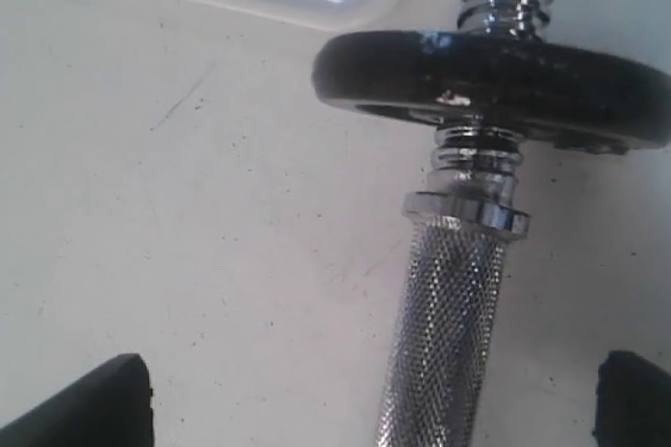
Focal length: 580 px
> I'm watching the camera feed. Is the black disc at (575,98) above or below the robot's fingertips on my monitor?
In the picture, the black disc at (575,98) is above the robot's fingertips.
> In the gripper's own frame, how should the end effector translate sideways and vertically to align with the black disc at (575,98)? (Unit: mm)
The sideways and vertical offset from the gripper's axis to the black disc at (575,98) is 37 millimeters to the right and 58 millimeters up.
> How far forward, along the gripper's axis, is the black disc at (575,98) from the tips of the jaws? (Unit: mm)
I'd say 12 millimeters.
